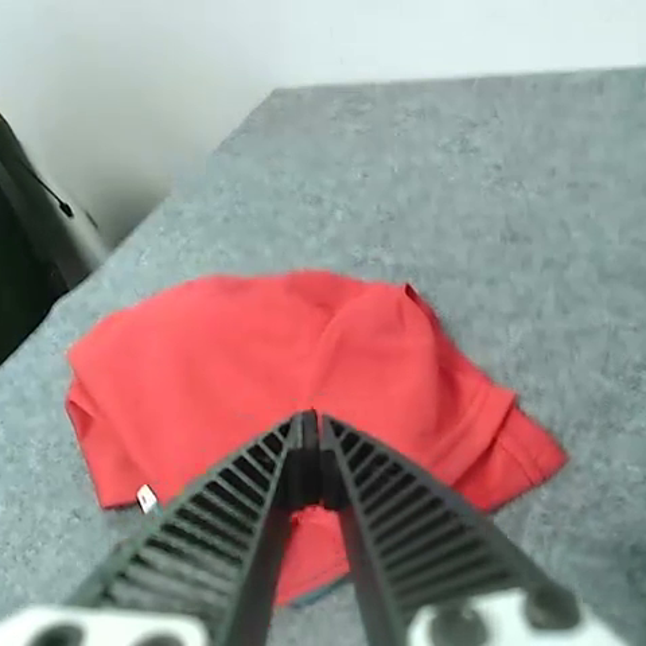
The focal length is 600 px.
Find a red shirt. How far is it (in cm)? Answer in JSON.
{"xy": [237, 365], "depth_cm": 28.6}
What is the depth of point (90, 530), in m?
0.309
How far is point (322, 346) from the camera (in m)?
0.274
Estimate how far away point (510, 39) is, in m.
0.472
